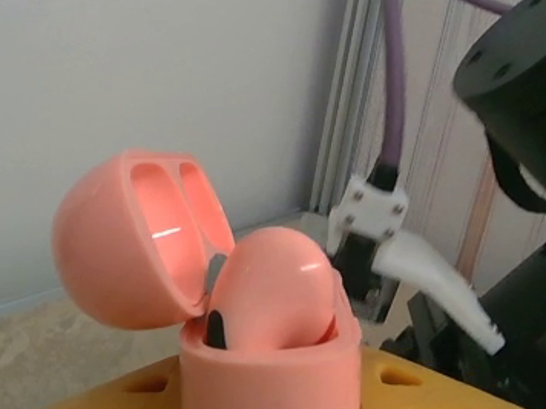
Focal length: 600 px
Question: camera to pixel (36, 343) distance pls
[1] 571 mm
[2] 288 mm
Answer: [1]

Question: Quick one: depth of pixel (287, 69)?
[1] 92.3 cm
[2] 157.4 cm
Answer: [1]

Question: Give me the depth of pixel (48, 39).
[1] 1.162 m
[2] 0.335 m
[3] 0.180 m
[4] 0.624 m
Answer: [4]

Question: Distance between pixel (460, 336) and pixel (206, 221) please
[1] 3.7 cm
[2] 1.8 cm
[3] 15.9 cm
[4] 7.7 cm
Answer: [3]

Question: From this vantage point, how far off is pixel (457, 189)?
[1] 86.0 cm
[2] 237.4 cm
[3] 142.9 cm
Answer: [1]

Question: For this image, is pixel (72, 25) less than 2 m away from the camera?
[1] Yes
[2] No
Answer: [1]

